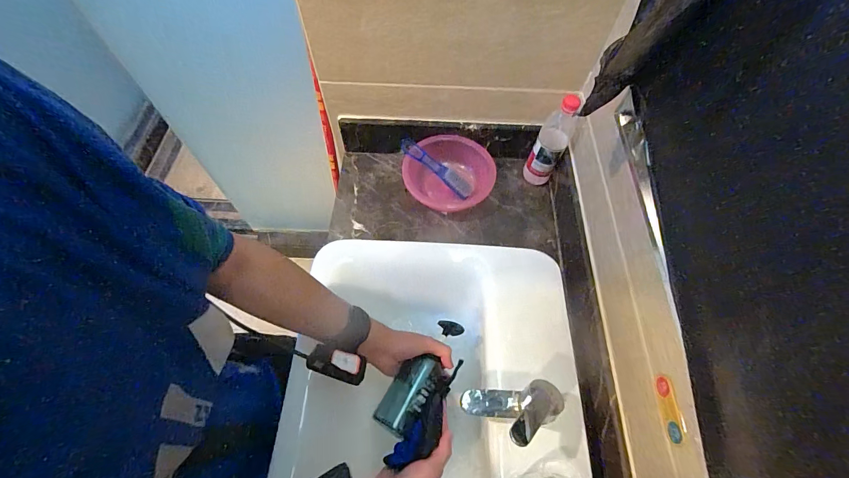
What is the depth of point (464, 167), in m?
0.761
